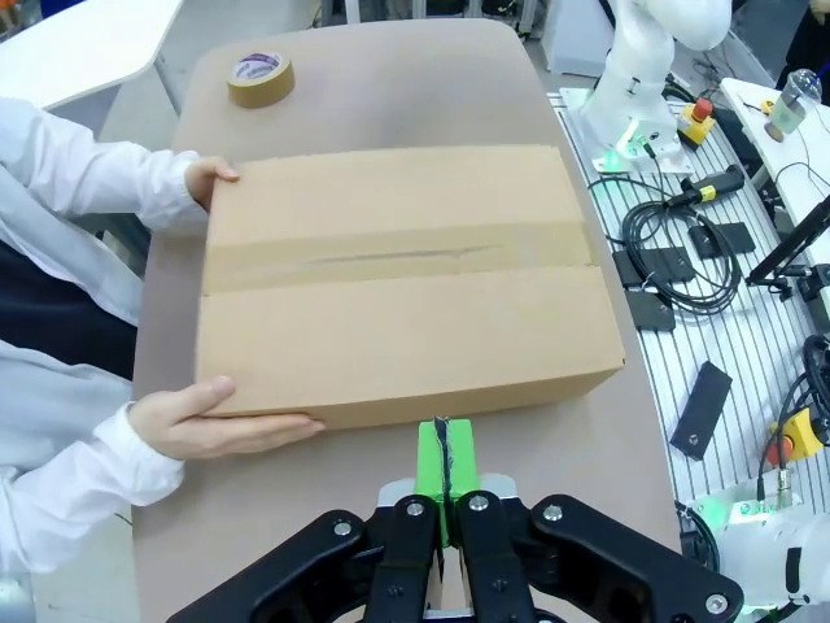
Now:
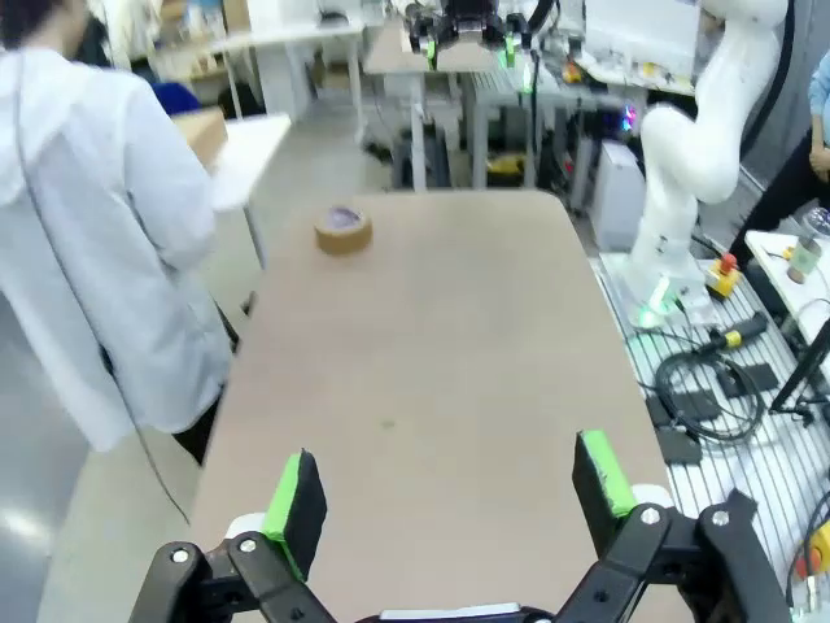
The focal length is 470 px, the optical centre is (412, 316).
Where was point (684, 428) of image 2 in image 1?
[655, 290]
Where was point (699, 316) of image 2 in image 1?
[670, 163]
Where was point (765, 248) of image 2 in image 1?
[742, 98]
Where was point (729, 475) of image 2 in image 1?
[702, 346]
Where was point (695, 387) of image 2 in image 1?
[667, 243]
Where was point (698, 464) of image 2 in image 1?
[670, 331]
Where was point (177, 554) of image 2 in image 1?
on the gripper
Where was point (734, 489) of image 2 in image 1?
[707, 362]
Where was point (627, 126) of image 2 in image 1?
out of view
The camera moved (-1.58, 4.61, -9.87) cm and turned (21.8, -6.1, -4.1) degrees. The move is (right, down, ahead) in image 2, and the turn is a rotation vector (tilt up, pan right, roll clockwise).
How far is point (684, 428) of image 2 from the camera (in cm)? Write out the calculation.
Match in image 1: (655, 290)
Lens distortion: too large to triangulate
Depth ≈ 70.4 cm
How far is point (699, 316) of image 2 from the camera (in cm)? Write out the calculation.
Match in image 1: (670, 163)
Lens distortion: too large to triangulate
Depth ≈ 88.8 cm
